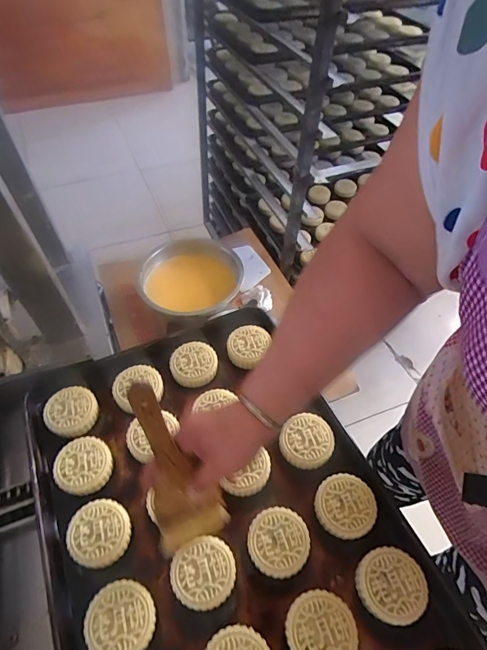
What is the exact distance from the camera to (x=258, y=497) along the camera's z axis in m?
0.49

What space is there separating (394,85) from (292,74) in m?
0.33

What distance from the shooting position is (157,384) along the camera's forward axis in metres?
0.57

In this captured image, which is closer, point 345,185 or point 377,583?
point 377,583

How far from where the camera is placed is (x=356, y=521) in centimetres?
45.5

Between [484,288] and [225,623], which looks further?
[225,623]

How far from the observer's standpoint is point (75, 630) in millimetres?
387

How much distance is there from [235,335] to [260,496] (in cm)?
24.5

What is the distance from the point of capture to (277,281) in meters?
0.95

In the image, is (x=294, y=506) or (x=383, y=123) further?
(x=383, y=123)

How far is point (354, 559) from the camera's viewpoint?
447mm

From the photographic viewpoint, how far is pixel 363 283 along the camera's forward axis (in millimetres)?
352

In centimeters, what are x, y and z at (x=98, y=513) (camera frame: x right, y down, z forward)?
(-17.6, 22.9, 45.3)

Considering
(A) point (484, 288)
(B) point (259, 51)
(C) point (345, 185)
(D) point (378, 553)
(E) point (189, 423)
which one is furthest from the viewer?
(C) point (345, 185)

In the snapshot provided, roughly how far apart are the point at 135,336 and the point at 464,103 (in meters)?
0.72

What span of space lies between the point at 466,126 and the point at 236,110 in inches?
49.85

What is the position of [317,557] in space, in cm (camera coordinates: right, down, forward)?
(8.6, 27.7, 45.2)

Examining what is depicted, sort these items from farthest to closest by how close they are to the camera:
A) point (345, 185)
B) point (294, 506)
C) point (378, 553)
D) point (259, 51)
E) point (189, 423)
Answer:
point (345, 185)
point (259, 51)
point (294, 506)
point (378, 553)
point (189, 423)

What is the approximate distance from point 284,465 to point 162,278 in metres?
0.54

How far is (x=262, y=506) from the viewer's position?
48.1cm

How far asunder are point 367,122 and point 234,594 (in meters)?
1.42

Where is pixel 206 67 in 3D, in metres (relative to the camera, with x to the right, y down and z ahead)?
(-0.131, -0.896, 1.387)

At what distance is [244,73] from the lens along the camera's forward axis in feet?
3.91
